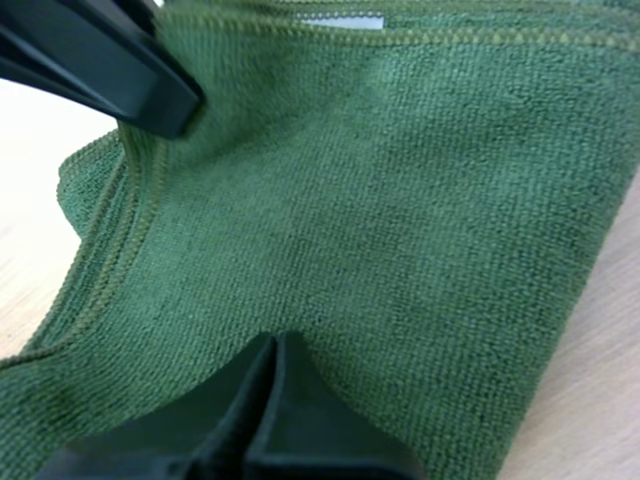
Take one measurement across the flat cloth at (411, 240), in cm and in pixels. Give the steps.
Actual size ≈ 17.0 cm
Edges: (82, 240), (603, 240)
Size in the image = 603 - 82 = 521 px
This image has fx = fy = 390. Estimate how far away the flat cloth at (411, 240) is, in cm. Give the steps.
Depth = focal length * actual size / size in the image = 390 * 17.0 / 521 = 12.7 cm
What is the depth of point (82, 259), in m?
0.142
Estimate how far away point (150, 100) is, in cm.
12.2
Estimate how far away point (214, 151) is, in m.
0.139
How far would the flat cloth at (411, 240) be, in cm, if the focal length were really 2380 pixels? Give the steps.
Depth = focal length * actual size / size in the image = 2380 * 17.0 / 521 = 77.7 cm
